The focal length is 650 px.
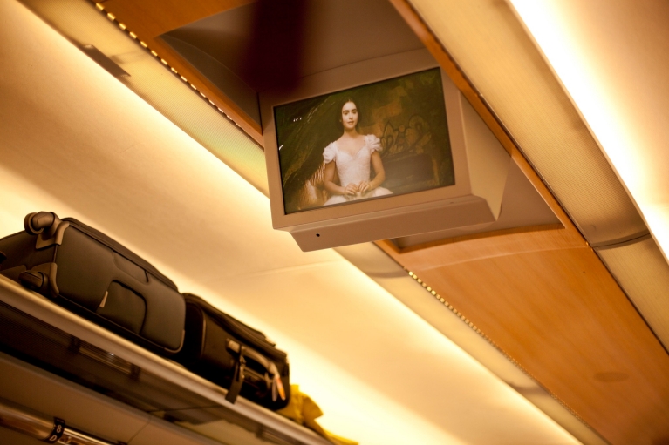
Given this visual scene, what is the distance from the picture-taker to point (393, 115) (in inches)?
68.6

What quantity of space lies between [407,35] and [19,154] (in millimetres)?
1609

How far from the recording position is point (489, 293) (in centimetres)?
313

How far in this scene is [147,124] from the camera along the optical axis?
2326 mm

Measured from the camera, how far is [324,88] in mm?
1835

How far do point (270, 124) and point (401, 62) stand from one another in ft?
1.36

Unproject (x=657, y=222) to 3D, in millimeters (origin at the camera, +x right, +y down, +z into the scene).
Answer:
(1347, 0, 2721)

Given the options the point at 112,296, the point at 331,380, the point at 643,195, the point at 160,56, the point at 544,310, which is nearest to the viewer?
the point at 160,56

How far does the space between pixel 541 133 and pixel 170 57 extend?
3.73ft

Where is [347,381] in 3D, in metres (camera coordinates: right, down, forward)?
(0.09, 1.13, 4.63)

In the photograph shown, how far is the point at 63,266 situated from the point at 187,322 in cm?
77

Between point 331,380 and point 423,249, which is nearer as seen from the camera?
point 423,249

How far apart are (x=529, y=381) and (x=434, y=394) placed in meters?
0.84

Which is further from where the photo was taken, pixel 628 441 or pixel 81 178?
pixel 628 441

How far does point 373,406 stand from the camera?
5.01m

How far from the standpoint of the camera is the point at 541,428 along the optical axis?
17.8 ft

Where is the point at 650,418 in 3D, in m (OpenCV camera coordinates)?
(2.30, 1.43, 4.74)

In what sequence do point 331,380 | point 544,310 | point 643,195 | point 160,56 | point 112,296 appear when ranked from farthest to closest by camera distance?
point 331,380 → point 544,310 → point 643,195 → point 112,296 → point 160,56

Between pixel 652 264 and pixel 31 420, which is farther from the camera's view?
pixel 652 264

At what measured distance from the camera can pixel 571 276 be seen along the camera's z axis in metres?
2.92

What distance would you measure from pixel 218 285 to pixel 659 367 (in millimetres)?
2645

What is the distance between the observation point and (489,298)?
3191 millimetres

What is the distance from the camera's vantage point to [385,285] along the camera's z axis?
320 cm
